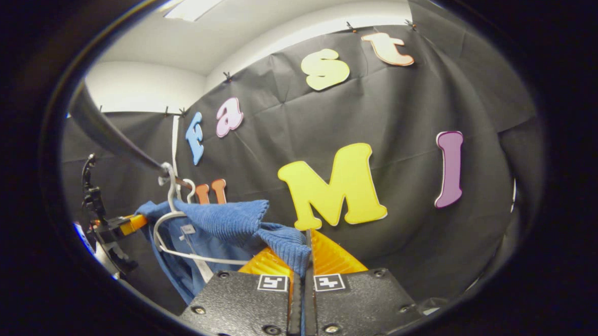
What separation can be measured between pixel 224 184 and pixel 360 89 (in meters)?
0.81

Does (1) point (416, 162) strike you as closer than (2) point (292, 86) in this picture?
Yes

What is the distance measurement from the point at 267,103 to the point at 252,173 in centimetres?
38.6

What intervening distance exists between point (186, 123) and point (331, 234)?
1254mm

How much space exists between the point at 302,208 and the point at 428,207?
469 mm

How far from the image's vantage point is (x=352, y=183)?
0.52m

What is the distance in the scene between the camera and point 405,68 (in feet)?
1.40

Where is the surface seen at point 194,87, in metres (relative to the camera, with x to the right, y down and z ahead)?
(-1.336, -1.149, 1.488)

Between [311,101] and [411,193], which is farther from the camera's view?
[311,101]

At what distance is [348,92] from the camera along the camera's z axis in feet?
1.83

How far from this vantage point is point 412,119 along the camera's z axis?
0.44 metres

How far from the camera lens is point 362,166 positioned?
0.51 m

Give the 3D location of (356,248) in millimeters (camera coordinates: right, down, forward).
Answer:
(212, 343, 508)

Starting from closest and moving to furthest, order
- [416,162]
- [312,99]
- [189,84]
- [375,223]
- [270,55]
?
1. [416,162]
2. [375,223]
3. [312,99]
4. [270,55]
5. [189,84]

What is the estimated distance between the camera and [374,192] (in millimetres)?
492

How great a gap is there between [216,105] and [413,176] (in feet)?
3.57

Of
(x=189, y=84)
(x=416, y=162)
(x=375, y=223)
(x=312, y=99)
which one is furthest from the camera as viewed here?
(x=189, y=84)

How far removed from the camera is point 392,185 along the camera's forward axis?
47.2 centimetres

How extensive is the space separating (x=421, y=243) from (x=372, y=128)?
538 mm

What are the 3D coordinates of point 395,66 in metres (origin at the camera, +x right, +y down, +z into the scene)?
(0.395, -0.474, 0.447)

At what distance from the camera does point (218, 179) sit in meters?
0.80

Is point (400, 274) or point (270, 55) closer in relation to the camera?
point (400, 274)

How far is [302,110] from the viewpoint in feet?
2.08
